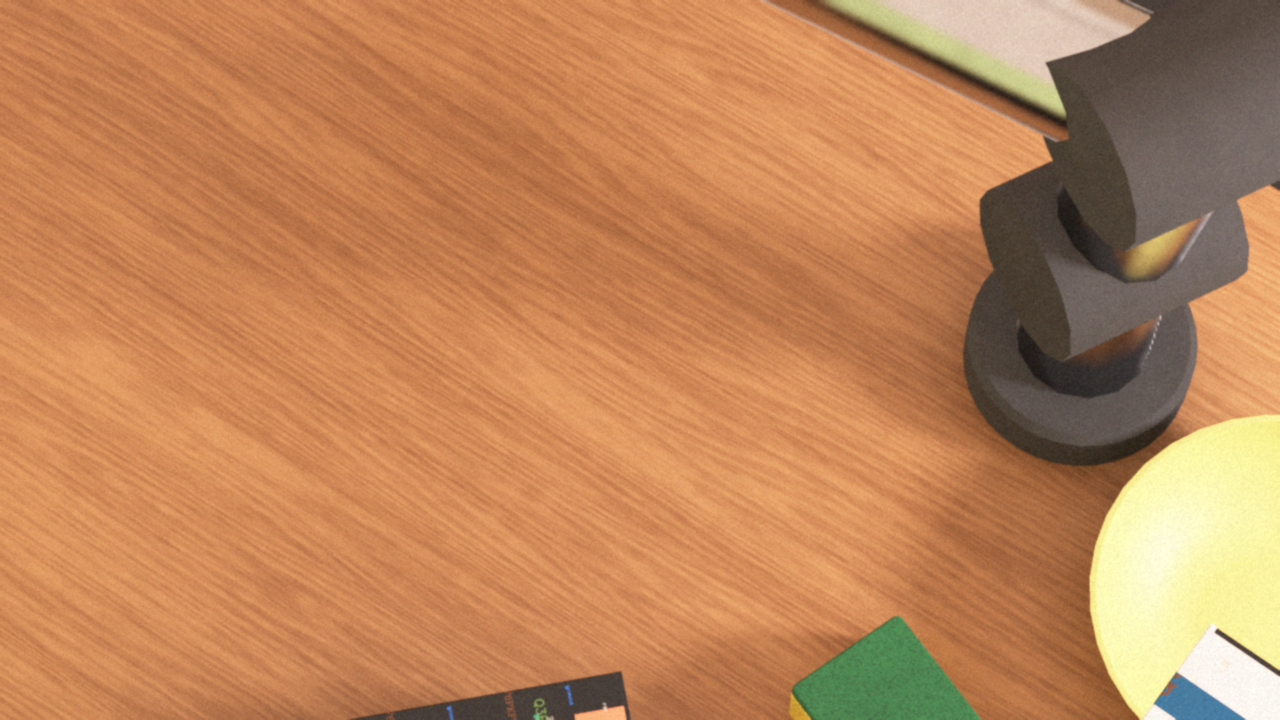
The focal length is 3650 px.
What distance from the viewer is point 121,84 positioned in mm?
1900

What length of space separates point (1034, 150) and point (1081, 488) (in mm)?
188

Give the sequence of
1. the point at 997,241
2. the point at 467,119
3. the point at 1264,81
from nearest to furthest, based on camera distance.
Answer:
the point at 1264,81 < the point at 997,241 < the point at 467,119

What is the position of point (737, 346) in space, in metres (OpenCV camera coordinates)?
(0.049, -0.007, 1.843)

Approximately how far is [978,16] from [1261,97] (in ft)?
0.408

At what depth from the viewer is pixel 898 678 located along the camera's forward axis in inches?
68.32

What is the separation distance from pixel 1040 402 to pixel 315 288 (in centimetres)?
37.1

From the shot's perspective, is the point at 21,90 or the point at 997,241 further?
the point at 21,90

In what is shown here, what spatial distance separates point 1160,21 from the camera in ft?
5.017

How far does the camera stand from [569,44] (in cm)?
191.0

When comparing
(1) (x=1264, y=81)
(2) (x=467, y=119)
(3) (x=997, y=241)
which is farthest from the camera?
(2) (x=467, y=119)

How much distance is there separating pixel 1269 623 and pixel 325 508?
467 mm

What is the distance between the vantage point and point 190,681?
69.79 inches

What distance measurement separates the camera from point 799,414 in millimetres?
1829

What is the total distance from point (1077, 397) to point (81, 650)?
0.502 metres

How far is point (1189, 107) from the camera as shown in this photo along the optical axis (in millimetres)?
1504

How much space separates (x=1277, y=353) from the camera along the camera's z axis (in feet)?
6.047

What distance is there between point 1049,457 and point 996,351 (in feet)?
0.194

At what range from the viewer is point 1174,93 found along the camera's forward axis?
1504 millimetres

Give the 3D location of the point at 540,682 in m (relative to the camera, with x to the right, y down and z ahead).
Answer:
(-0.048, 0.156, 1.773)

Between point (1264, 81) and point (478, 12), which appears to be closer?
point (1264, 81)

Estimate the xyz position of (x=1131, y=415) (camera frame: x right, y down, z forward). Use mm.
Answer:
(241, 27, 1792)

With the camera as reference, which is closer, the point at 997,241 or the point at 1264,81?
the point at 1264,81
